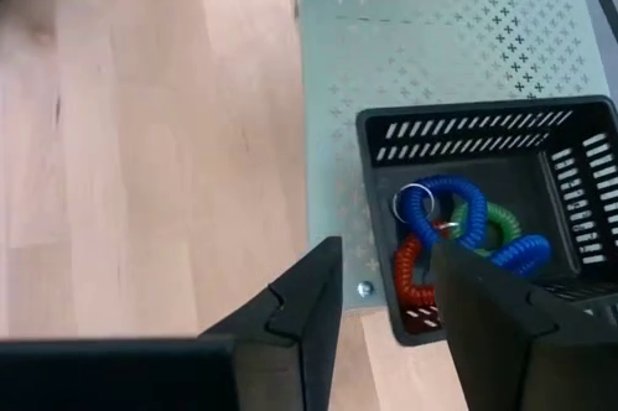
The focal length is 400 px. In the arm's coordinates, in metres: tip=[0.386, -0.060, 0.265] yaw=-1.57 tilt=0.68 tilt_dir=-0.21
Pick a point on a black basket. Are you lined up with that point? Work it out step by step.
Black basket: pixel (538, 150)
Going straight down, the gripper lands at: (316, 295)
Gap right in the image ≈ 0.136 m
Gap up in the image ≈ 0.089 m
Image right, in the arm's axes = (cos(yaw), sin(yaw)) = (cos(-1.57), sin(-1.57)) = (0.001, -1.000)
Image up, in the arm's axes = (-sin(yaw), cos(yaw)) = (1.000, 0.001)
Move = gap right × image right + gap up × image up = 0.136 × (0.001, -1.000) + 0.089 × (1.000, 0.001) = (0.089, -0.136) m
New position = tip + move = (0.386, -0.060) + (0.089, -0.136) = (0.475, -0.196) m
Length of the move = √(0.089² + (-0.136)²) = 0.163 m
Lined up (within 0.02 m)? 0.163 ≥ 0.02, so no
